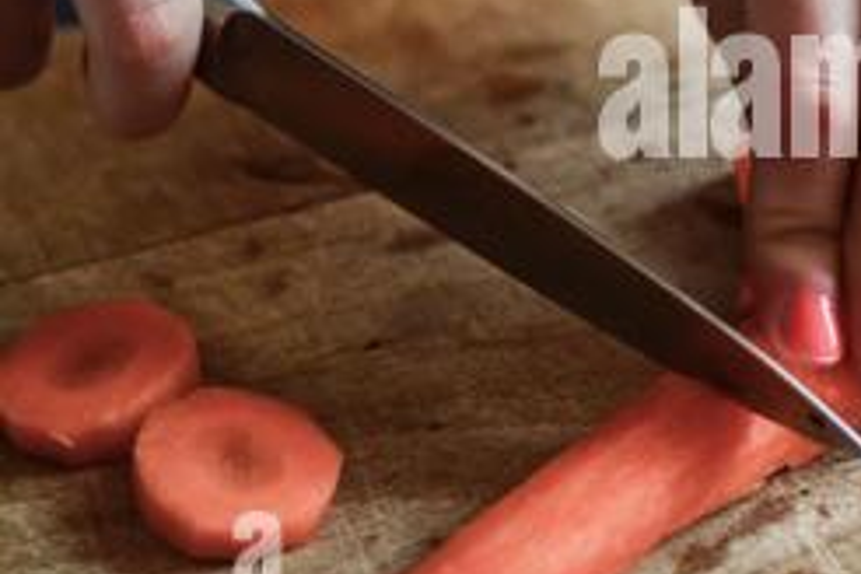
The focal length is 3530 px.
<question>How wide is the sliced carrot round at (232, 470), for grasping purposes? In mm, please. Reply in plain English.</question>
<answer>36 mm or so.</answer>
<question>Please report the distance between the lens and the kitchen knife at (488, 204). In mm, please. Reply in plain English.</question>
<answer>It's roughly 626 mm from the lens.</answer>
